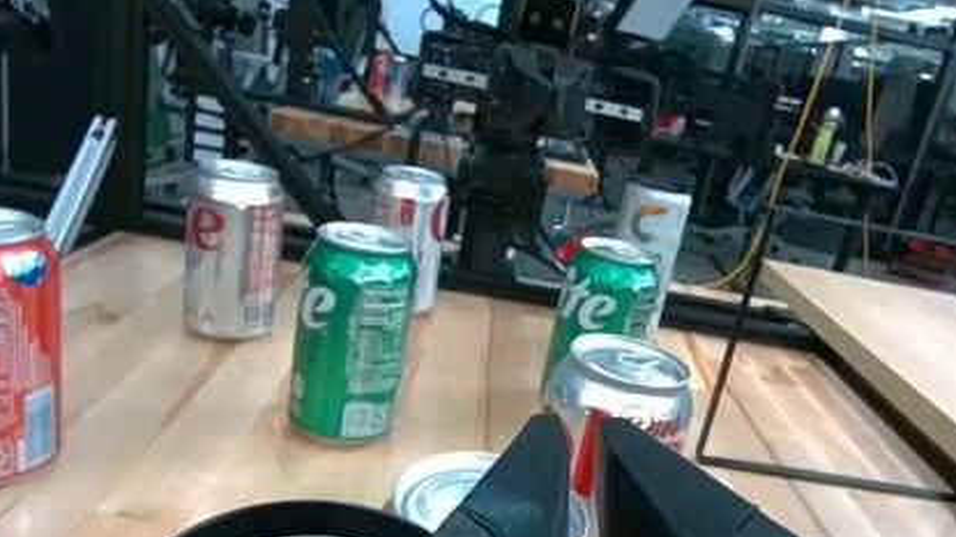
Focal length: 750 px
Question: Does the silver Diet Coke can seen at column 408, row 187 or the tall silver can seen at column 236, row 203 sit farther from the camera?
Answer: The silver Diet Coke can.

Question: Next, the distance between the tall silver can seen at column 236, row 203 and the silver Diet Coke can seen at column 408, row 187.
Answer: Approx. 153 millimeters.

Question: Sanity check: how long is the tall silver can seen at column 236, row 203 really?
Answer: Approx. 124 millimeters.

